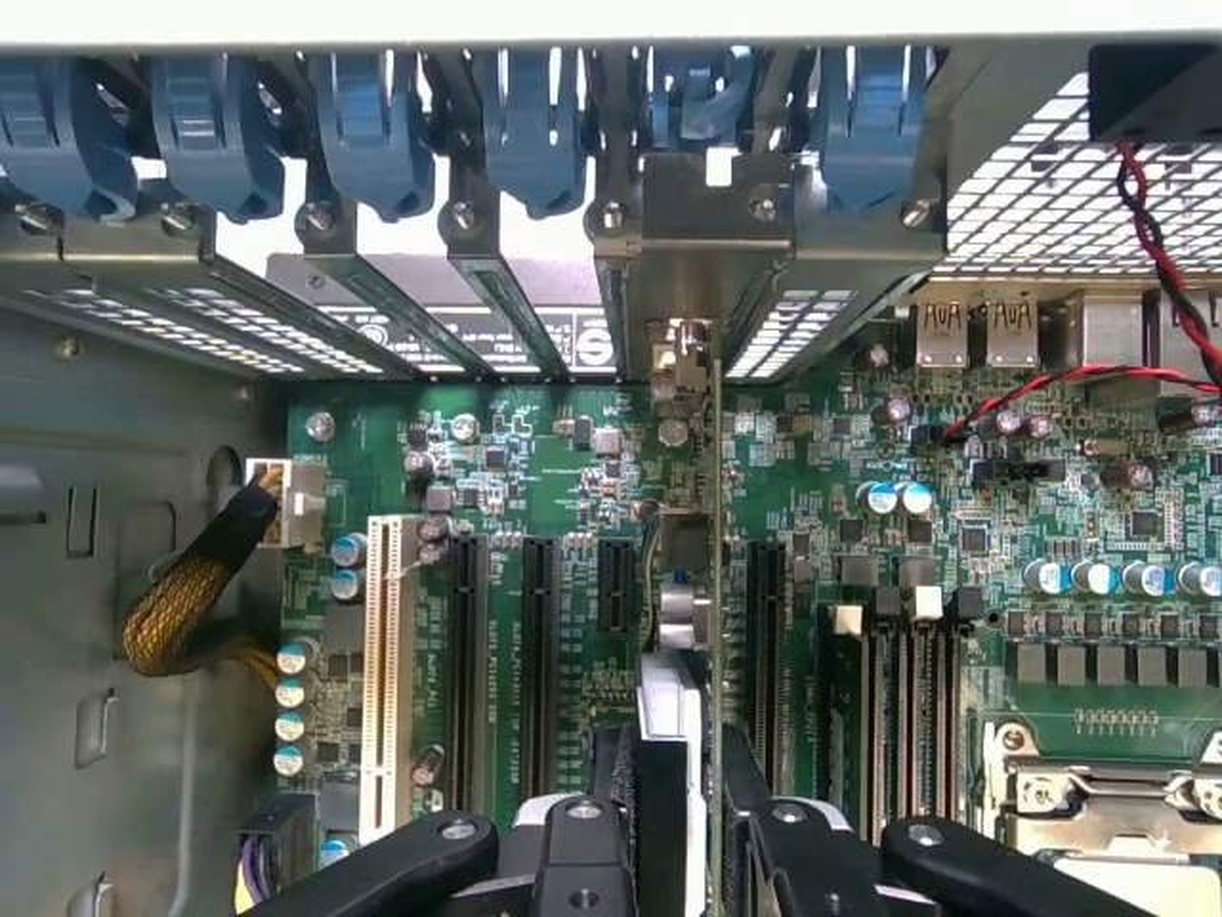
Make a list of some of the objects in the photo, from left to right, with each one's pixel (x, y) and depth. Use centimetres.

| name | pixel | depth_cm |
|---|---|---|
| blue plastic latch | [62, 144] | 9.1 |
| blue plastic latch | [216, 136] | 9.0 |
| silver capacitor | [289, 761] | 20.4 |
| silver capacitor | [298, 654] | 20.7 |
| blue plastic latch | [371, 115] | 8.8 |
| white PCI slot | [384, 788] | 19.7 |
| black PCIe slot | [466, 621] | 20.9 |
| blue plastic latch | [535, 153] | 8.9 |
| black PCIe slot | [541, 589] | 20.8 |
| black PCIe slot | [617, 556] | 20.4 |
| blue plastic latch | [697, 100] | 9.2 |
| black PCIe slot | [766, 562] | 20.4 |
| blue plastic latch | [865, 134] | 8.7 |
| green motherboard | [909, 627] | 19.7 |
| silver capacitor | [1007, 423] | 19.6 |
| silver capacitor | [1047, 577] | 19.8 |
| silver capacitor | [1091, 577] | 19.6 |
| red and black wire | [1131, 180] | 9.4 |
| silver capacitor | [1142, 579] | 19.7 |
| silver capacitor | [1196, 579] | 19.7 |

